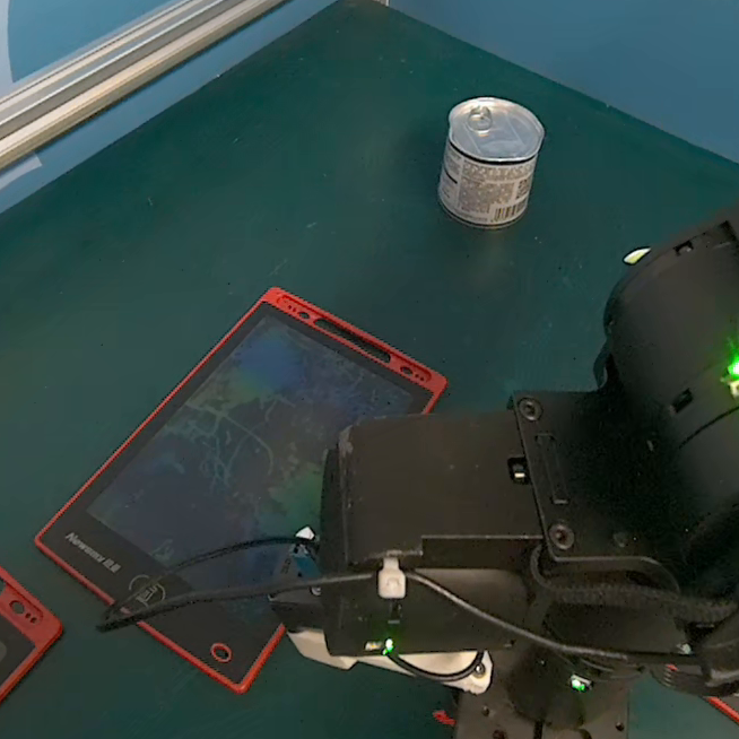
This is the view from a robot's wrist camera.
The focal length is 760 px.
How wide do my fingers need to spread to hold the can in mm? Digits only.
67
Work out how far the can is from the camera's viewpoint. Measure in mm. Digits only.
563
